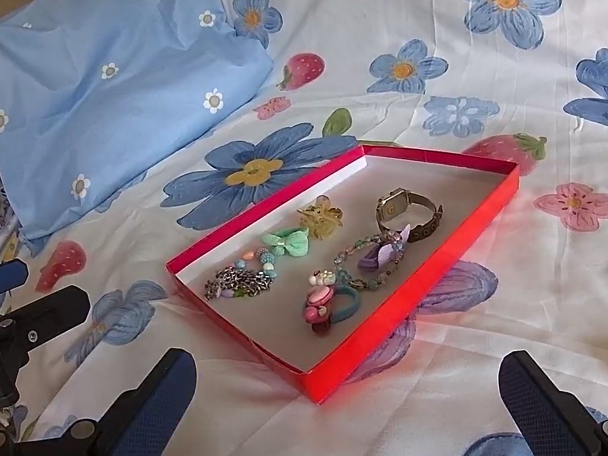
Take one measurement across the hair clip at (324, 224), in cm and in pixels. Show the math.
Real size ≈ 3.4 cm
Endpoints: (312, 204), (332, 235)
Size in pixels = sqrt((332 - 312)^2 + (235 - 204)^2) = 37 px
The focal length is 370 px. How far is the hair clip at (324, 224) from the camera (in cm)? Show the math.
Depth = focal length * real size / size in pixels = 370 * 3.4 / 37 = 34.0 cm
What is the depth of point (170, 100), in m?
0.62
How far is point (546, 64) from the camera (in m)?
0.47
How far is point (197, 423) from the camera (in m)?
0.17
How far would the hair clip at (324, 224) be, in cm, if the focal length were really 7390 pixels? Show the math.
Depth = focal length * real size / size in pixels = 7390 * 3.4 / 37 = 679.1 cm
